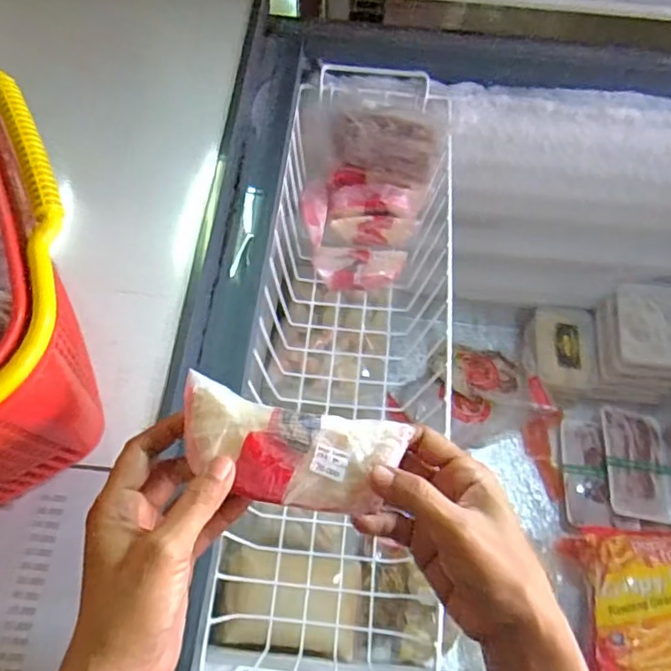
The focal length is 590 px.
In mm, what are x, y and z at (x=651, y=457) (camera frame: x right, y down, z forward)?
(666, 257, 1266)

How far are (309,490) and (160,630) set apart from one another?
0.100 m

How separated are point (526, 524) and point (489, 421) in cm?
22.4

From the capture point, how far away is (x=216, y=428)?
1.103 feet

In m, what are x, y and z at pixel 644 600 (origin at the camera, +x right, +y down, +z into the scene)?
(0.536, 0.459, 1.043)

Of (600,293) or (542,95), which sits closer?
(542,95)

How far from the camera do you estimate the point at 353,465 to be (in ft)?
1.114

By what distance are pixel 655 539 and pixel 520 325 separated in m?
0.504

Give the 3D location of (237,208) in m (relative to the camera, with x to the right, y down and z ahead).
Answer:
(-0.107, -0.139, 0.644)

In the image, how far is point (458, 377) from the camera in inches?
48.95

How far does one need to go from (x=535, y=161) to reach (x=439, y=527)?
0.696m

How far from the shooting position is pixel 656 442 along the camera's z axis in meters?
1.283

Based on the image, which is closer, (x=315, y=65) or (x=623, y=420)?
(x=315, y=65)

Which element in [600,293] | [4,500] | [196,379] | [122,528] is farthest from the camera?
[600,293]

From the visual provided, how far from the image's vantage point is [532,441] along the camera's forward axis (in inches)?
50.76

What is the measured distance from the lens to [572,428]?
1.293 metres

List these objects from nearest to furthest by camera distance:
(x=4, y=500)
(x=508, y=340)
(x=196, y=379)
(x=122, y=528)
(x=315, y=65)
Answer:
(x=122, y=528), (x=196, y=379), (x=4, y=500), (x=315, y=65), (x=508, y=340)

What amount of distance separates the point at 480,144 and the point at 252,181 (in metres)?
0.358

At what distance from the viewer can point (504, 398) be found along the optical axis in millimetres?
1297

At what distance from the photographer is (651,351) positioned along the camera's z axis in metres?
1.118

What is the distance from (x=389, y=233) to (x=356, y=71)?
8.81 inches

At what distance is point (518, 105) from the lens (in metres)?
0.794

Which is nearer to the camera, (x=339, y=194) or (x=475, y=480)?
(x=475, y=480)
